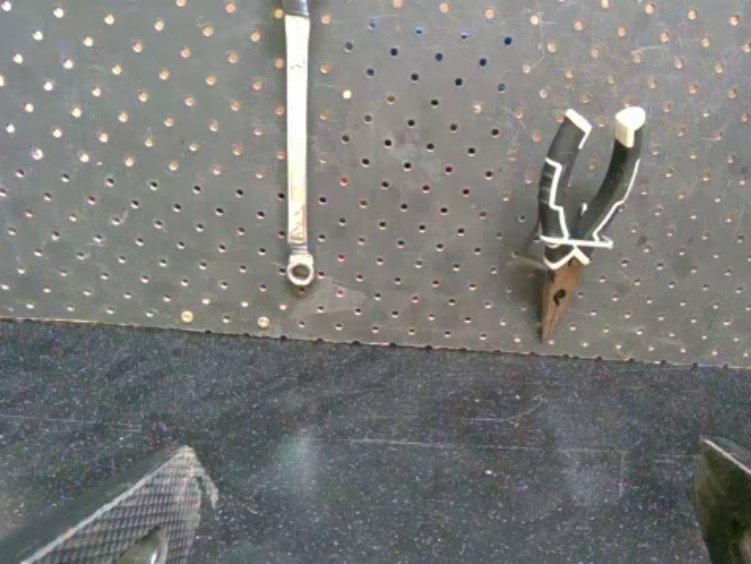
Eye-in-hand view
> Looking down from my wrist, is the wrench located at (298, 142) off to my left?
yes
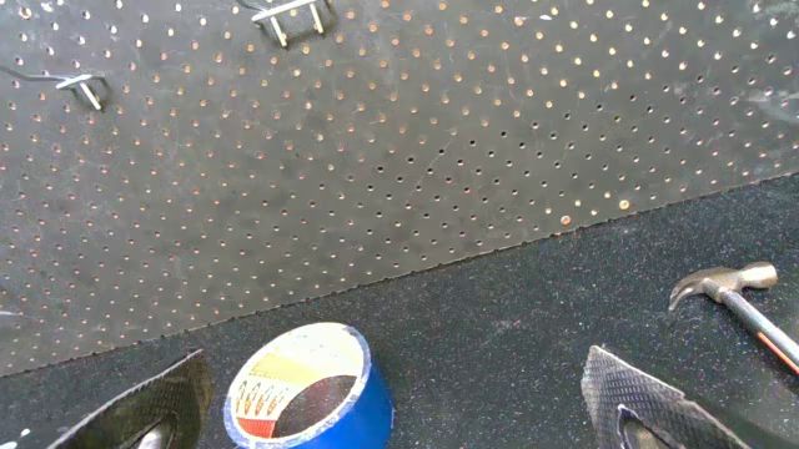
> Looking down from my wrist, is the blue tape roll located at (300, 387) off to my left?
yes
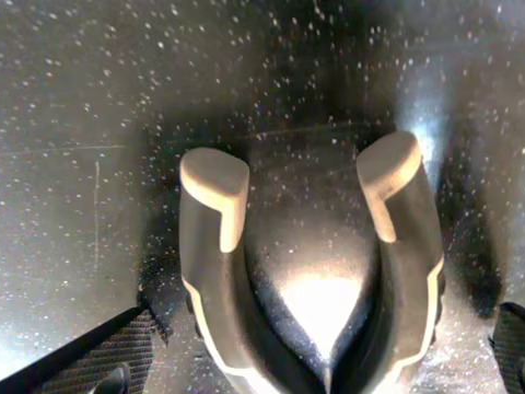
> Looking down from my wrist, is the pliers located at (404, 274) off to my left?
no
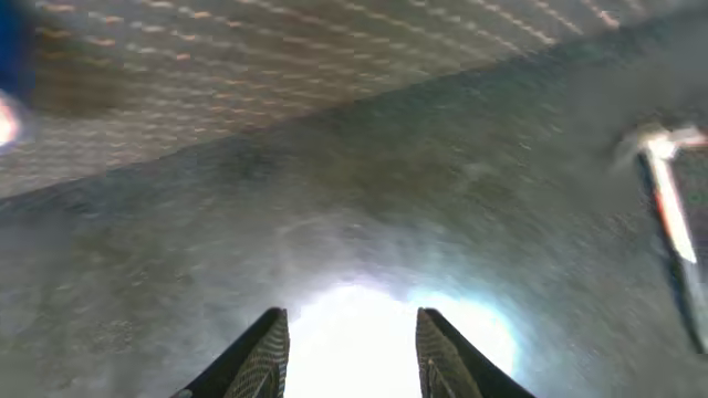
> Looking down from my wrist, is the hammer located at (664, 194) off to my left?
no
